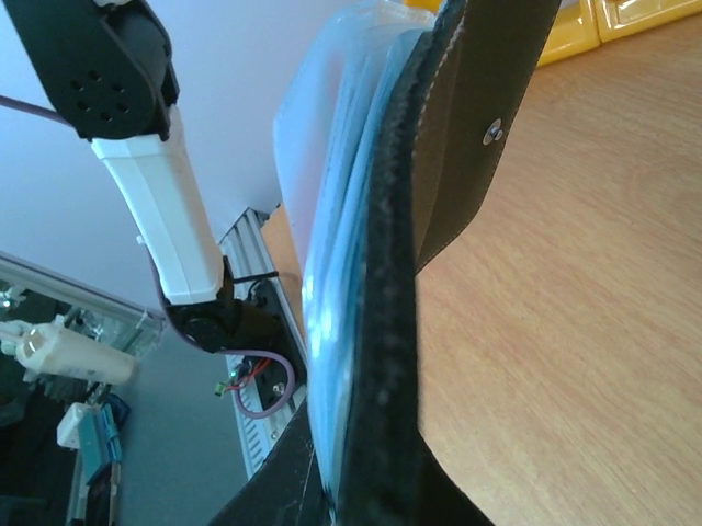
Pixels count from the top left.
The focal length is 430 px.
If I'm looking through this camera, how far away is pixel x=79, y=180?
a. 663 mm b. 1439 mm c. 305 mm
a.
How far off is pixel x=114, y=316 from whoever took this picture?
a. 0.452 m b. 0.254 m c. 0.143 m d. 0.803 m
d.
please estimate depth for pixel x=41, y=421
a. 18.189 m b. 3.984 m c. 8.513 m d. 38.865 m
b.
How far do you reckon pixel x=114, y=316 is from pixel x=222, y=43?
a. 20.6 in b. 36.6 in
a.
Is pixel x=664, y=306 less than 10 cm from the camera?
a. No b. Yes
a.
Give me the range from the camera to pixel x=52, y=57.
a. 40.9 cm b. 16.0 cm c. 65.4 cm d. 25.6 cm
d.
